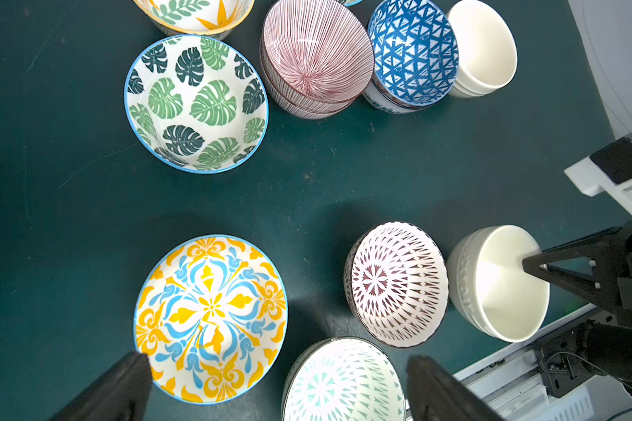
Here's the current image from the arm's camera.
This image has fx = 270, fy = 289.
The side-to-side move that centers the gripper on the yellow floral bowl at (208, 317) is sixty-five millimetres to the left.
The yellow floral bowl at (208, 317) lies ahead of the gripper tips, along the gripper axis, by one hundred twenty-three millimetres.
